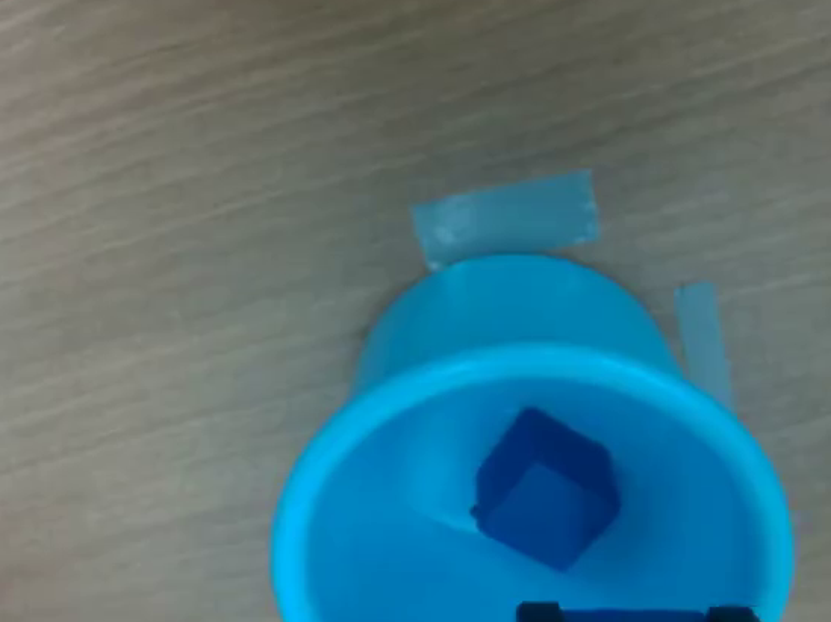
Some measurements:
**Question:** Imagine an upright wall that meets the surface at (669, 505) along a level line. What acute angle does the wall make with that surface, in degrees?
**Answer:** 5

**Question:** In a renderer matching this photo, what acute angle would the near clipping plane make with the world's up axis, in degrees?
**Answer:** 66

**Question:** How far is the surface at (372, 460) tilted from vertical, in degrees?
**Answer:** 16

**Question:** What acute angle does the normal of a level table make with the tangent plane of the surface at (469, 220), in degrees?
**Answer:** 89

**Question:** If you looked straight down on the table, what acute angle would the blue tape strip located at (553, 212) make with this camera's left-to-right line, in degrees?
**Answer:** 12

